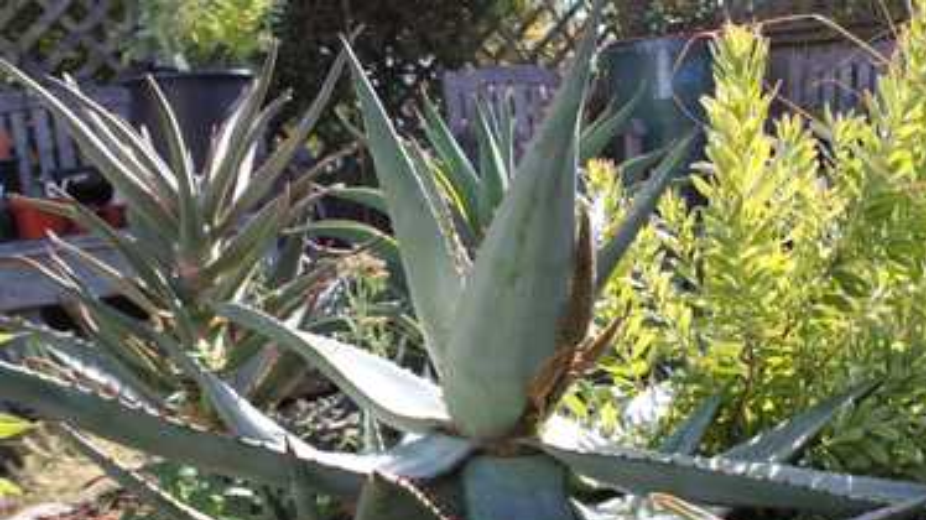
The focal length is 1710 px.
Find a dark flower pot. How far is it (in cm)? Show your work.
Pixel: (189, 105)
Opposite edges: (132, 115), (251, 82)
Size in the image = sqrt((251 - 132)^2 + (115 - 82)^2) = 123 px
Actual size ≈ 34.0 cm
Distance from the camera = focal length * actual size / size in the image = 1710 * 34.0 / 123 = 472.7 cm
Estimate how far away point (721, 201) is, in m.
2.35
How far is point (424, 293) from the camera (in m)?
2.33
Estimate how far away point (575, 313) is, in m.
2.21
